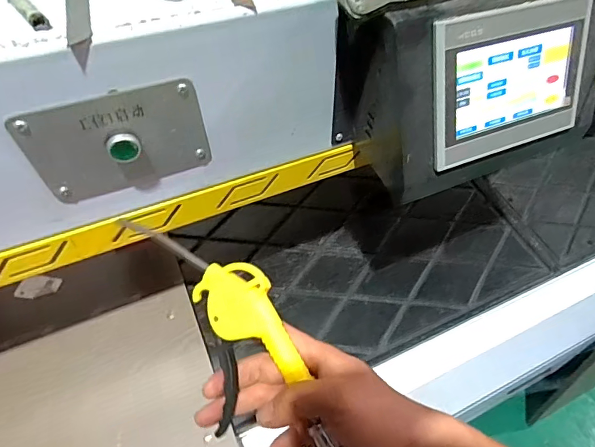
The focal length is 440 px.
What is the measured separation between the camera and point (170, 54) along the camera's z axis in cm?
38.2

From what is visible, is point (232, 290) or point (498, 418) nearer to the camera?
point (232, 290)

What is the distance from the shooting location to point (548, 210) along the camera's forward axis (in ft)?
2.719

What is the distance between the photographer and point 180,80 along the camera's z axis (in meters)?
0.403

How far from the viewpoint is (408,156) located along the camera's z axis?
447 mm

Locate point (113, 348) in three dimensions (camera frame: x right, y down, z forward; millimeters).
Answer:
(-257, 176, 651)

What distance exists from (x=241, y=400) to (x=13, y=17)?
1.133 ft

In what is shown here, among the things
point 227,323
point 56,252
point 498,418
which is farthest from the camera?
point 498,418

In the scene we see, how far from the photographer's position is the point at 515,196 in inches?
33.34

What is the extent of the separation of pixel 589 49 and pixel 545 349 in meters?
0.649

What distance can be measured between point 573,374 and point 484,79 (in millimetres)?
1142

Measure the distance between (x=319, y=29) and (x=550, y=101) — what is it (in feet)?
0.900

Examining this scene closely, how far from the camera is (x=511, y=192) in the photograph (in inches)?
33.48

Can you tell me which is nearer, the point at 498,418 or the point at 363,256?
the point at 363,256

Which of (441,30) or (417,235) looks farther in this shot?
(417,235)

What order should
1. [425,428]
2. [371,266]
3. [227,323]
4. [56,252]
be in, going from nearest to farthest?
[425,428] → [227,323] → [56,252] → [371,266]

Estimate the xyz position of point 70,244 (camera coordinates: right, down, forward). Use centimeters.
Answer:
(-24.3, 2.2, 50.2)

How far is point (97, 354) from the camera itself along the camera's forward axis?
649 mm

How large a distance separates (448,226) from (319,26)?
501 millimetres

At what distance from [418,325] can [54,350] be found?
1.786ft

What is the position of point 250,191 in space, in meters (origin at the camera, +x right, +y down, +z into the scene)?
(-0.055, -0.039, 0.547)

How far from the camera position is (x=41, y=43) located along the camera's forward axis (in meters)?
0.349

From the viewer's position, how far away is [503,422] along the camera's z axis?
1484mm
